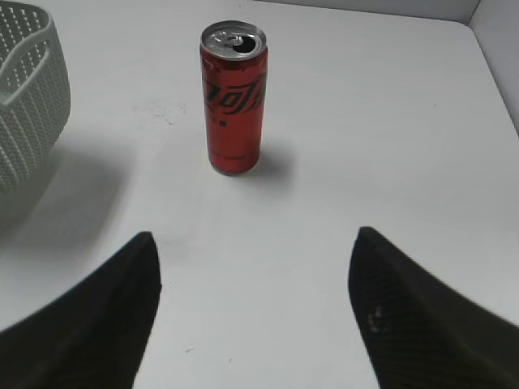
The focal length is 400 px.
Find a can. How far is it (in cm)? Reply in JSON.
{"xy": [233, 97], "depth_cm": 32.6}
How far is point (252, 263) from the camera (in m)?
0.344
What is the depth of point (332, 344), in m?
0.305
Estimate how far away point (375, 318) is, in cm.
10.3
